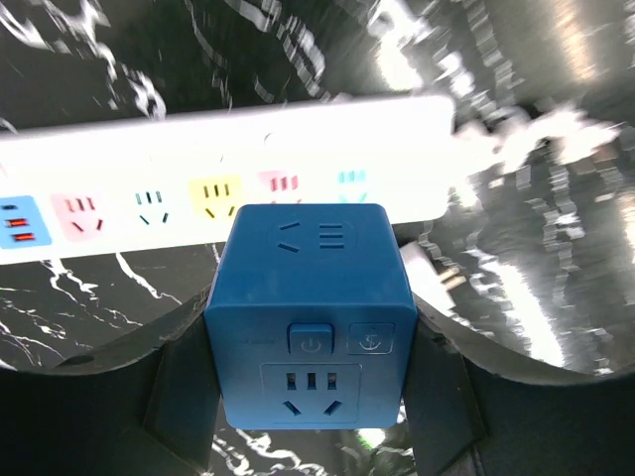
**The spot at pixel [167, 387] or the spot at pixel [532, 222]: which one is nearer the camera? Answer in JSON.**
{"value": "spot at pixel [167, 387]"}

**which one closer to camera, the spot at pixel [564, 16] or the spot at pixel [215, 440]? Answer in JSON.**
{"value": "spot at pixel [564, 16]"}

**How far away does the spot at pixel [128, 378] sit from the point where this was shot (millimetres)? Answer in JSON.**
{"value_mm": 64}

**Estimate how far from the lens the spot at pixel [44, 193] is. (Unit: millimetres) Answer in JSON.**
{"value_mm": 228}

